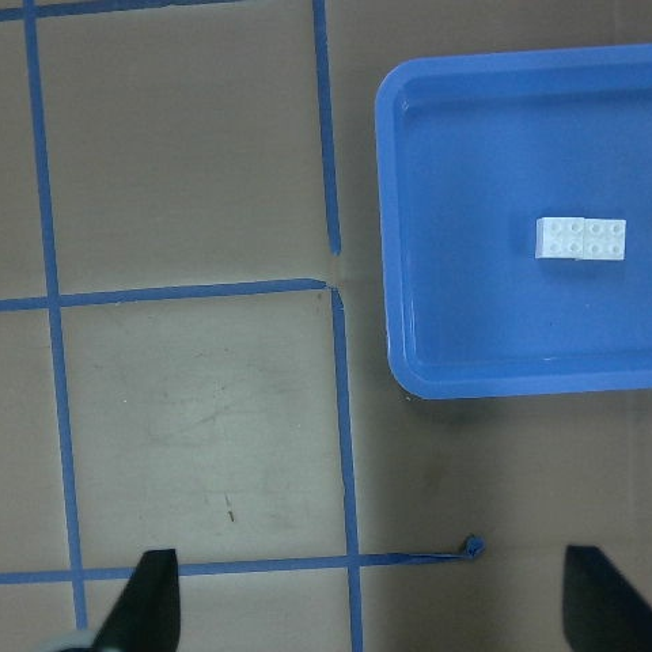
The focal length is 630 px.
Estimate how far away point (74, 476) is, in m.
0.546
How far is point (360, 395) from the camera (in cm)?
53.5
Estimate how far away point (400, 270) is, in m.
0.492
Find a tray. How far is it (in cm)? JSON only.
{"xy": [495, 143], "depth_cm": 51.6}
